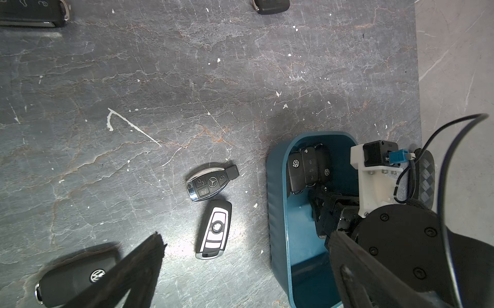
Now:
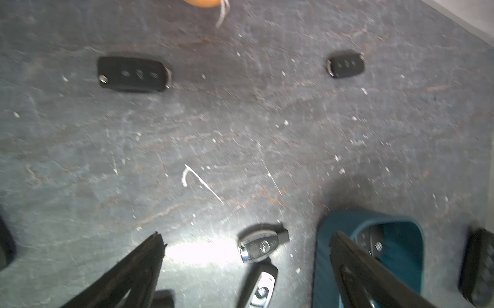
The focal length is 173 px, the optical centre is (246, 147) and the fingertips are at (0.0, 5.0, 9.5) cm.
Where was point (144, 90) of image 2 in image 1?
[37, 26]
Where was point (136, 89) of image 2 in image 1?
[25, 24]
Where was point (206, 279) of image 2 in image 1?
[155, 225]
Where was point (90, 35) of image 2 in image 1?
out of view
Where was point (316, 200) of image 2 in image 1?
[263, 135]
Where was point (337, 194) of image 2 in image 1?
[283, 129]
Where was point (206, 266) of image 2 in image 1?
[153, 212]
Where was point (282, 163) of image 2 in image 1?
[221, 101]
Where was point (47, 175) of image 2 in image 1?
out of view
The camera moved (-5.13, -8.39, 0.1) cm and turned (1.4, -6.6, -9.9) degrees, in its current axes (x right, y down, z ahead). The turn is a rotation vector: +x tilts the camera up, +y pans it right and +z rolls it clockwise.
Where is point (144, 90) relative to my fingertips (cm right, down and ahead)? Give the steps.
In image 1: (37, 26)
Lens distortion: small
With the camera's turn undone = (37, 26) rotated by (-1.4, 6.6, 9.9) degrees = (102, 17)
Shift in y = 17 - 90 = -73 px
Pixels from centre = 17 - 147 = -130 px
Depth = (focal length * move down - pixels from centre * move ahead) / shift = (173 * (-8.39) - (-130) * 0.1) / (-73) = (-1451.47 - (-13)) / (-73) = -1438.47 / (-73) = 19.7 cm
Right of the camera: about -11.6 cm
Down from the camera: about -6.1 cm
From the fingertips = (right, down, depth) - fingertips = (-11.6, -6.1, 19.7) - (0.0, 5.0, 9.5) = (-11.6, -11.1, 10.2) cm
Between the fingers? no
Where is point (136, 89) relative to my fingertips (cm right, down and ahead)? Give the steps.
In image 1: (25, 24)
Lens distortion: small
With the camera's turn undone = (25, 24) rotated by (-1.4, 6.6, 9.9) degrees = (94, 14)
Shift in y = 14 - 89 = -75 px
Pixels from centre = 14 - 147 = -133 px
Depth = (focal length * move down - pixels from centre * move ahead) / shift = (173 * (-8.39) - (-133) * 0.1) / (-75) = (-1451.47 - (-13.3)) / (-75) = -1438.17 / (-75) = 19.2 cm
Right of the camera: about -12.2 cm
Down from the camera: about -6.1 cm
From the fingertips = (right, down, depth) - fingertips = (-12.2, -6.1, 19.2) - (0.0, 5.0, 9.5) = (-12.2, -11.1, 9.7) cm
Between the fingers? no
